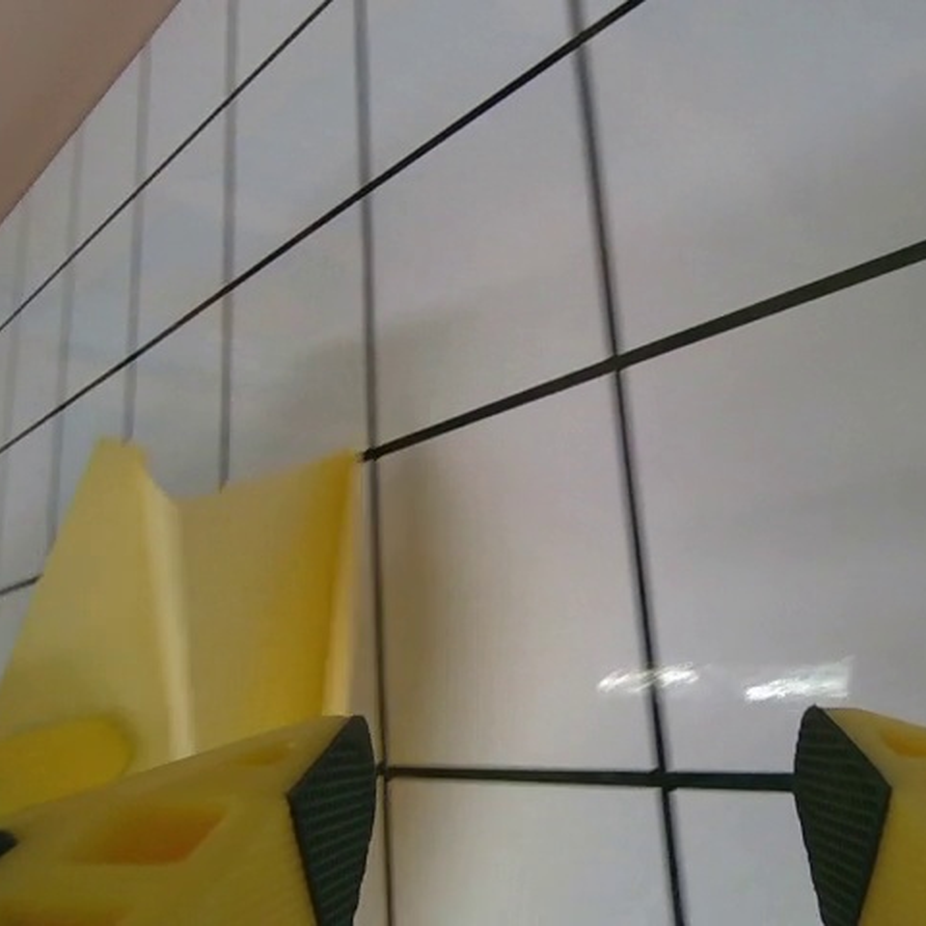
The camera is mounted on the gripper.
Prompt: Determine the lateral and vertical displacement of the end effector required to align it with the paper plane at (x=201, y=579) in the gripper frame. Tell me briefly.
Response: The gripper should go 10.3 cm left and 4.7 cm down.

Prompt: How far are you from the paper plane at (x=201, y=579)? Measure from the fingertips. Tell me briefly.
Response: I estimate 15.3 cm.

